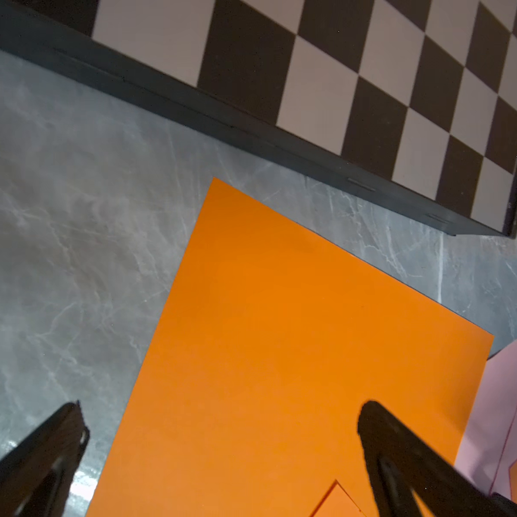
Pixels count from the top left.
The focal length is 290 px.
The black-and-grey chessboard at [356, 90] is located 14 cm from the end effector's fingertips.
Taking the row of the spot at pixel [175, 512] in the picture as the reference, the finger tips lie above it.
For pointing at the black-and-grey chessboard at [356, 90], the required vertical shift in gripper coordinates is up.
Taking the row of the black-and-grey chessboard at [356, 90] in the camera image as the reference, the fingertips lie below it.
